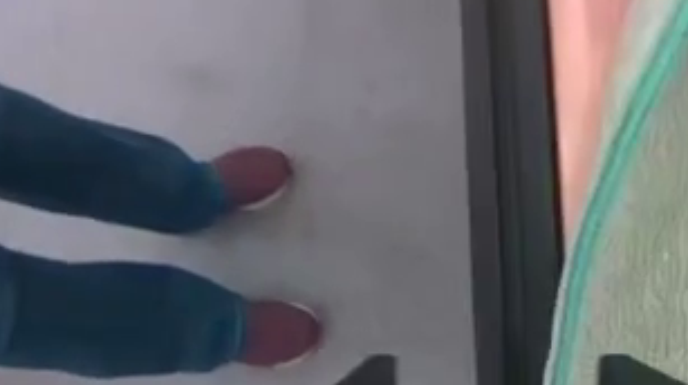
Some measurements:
The black frame rail @ 498,209 — depth? No need to be exact.
6 in
Which object lies further away from the lens, point 108,25 or point 505,325?
point 108,25
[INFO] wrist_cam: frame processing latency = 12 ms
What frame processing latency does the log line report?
The log line reports a latency of 12 ms.
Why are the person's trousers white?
They aren't white; they're blue.
I'd like the distance from the camera to point 330,200. No need to be exact.
43 in
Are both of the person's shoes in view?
Yes, both shoes can be seen.
Judging from the image, how far is point 106,207 from the black frame rail @ 498,209? No need to be exact.
37 in
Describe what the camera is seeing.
The view shows a person's legs and shoes on a grey floor beside a dark strip, with a pale green fuzzy item with a teal edge and a pink surface on the right.
